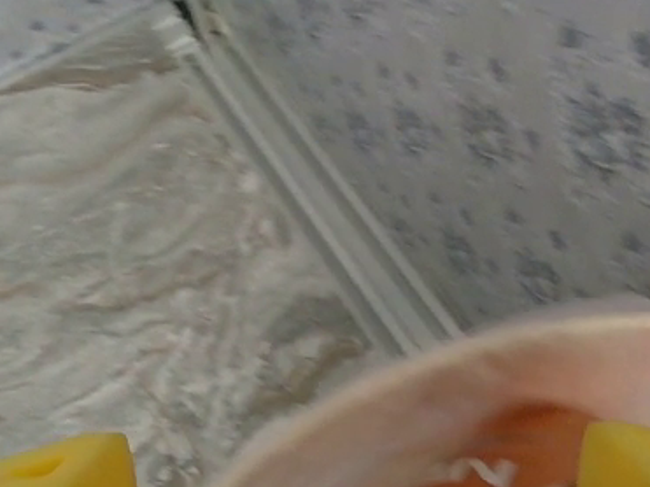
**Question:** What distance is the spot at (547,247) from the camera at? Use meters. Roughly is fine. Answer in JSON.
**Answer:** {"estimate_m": 0.33}

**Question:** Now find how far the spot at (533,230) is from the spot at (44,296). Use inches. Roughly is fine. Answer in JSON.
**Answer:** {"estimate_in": 13}

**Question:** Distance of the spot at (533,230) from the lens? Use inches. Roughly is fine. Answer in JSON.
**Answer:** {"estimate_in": 13}

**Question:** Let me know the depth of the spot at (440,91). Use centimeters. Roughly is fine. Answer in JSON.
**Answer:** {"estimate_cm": 34}

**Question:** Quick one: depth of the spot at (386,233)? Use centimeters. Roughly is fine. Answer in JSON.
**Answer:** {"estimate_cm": 52}

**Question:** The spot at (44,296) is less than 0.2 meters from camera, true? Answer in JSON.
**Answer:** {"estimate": false}

